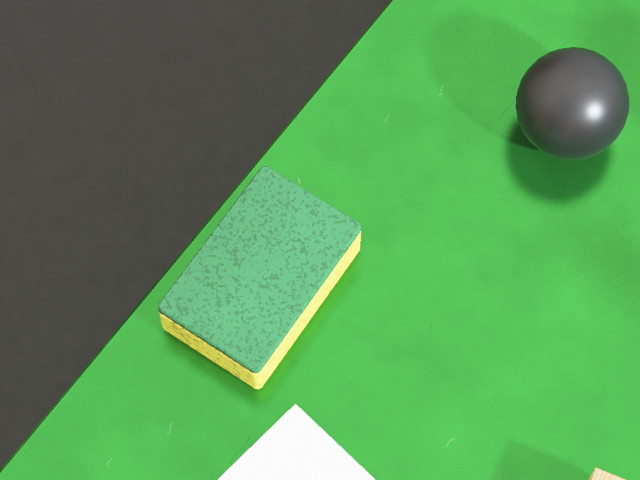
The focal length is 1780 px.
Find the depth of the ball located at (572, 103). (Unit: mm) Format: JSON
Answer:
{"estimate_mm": 1021}
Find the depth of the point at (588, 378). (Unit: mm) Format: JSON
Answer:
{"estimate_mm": 1026}
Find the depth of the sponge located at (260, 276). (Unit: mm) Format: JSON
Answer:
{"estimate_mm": 1011}
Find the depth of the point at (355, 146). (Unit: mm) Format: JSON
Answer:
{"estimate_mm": 1080}
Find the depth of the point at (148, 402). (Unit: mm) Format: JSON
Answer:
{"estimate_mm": 1020}
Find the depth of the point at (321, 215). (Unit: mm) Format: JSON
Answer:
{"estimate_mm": 1025}
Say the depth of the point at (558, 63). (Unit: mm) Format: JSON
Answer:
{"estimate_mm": 1031}
